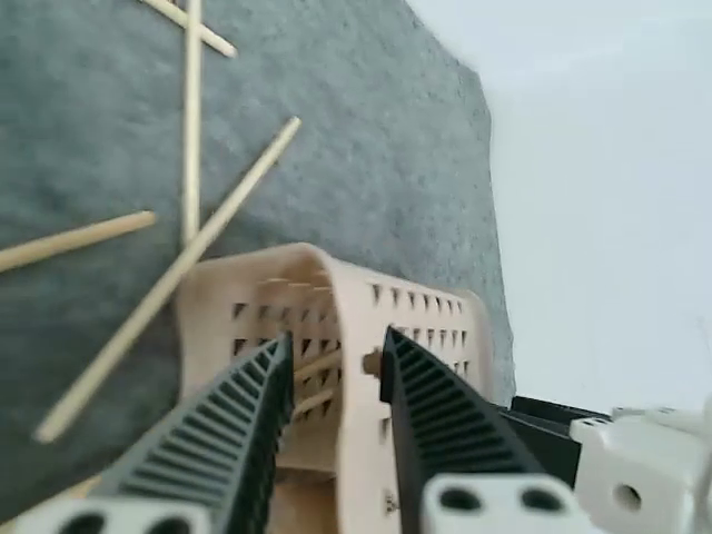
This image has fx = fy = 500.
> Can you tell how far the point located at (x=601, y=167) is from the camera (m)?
0.575 m
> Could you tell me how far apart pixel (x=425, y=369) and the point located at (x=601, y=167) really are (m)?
0.554 m
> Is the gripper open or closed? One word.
Open
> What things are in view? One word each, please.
Sticks, basket, gripper, surface
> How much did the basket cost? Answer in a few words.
Can't tell from the photo.
